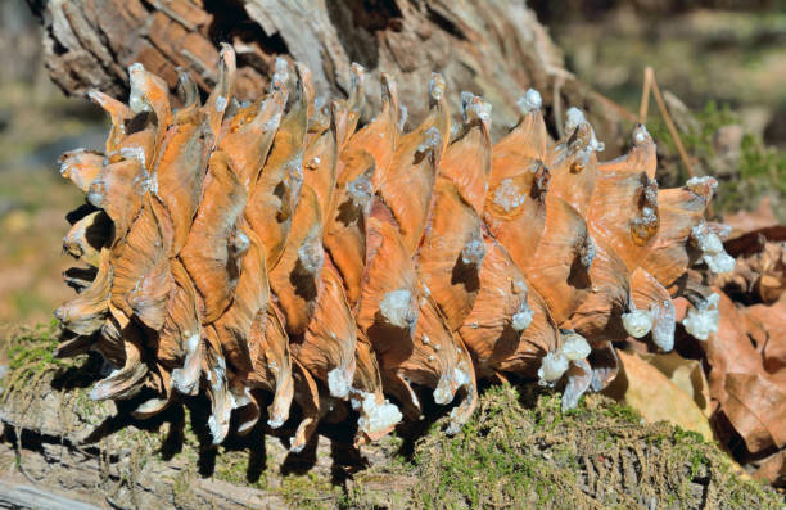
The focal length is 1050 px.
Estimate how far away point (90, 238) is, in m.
0.36
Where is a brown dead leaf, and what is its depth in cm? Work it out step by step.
Location: (656, 396)
Opposite edges: (619, 370), (712, 433)
Apparent span = sqrt((712 - 619)**2 + (433 - 370)**2) = 112 px
Real span ~ 4.3 cm
Depth = focal length * real span / apparent span = 1050 * 4.3 / 112 = 40.3 cm
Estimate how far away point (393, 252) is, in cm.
34.2
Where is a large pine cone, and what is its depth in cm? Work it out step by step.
Location: (365, 252)
Opposite edges: (67, 247), (724, 257)
Apparent span = sqrt((724 - 67)**2 + (257 - 247)**2) = 657 px
Real span ~ 21.9 cm
Depth = focal length * real span / apparent span = 1050 * 21.9 / 657 = 35.0 cm
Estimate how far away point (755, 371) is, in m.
0.42
